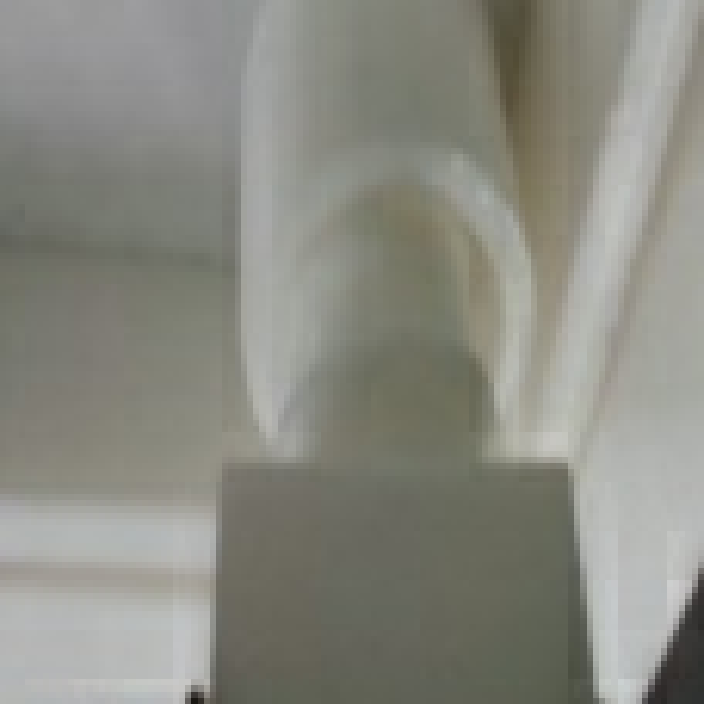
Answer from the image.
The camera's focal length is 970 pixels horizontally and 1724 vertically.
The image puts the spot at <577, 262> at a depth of 113 mm.
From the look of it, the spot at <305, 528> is 76 mm from the camera.
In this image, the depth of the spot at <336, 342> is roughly 85 mm.
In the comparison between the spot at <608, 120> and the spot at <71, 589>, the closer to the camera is the spot at <608, 120>.
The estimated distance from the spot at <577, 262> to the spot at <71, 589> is 69 mm.
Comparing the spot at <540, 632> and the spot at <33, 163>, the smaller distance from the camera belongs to the spot at <540, 632>.
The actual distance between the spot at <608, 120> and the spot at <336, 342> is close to 38 mm.
